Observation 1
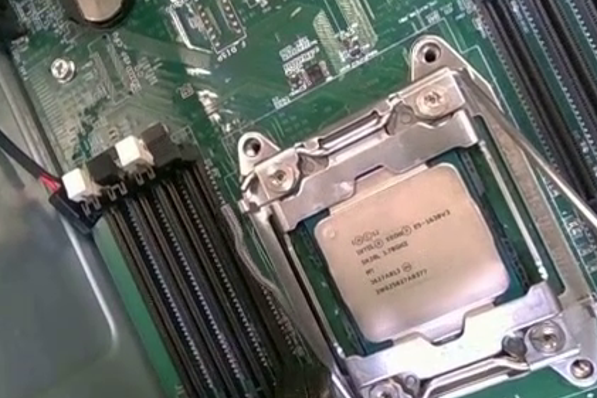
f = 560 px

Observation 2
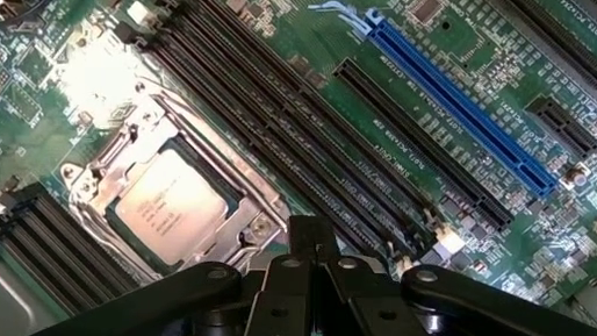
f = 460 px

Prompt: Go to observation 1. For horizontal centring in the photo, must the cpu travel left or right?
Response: Left

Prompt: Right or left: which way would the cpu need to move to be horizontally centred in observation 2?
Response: Right

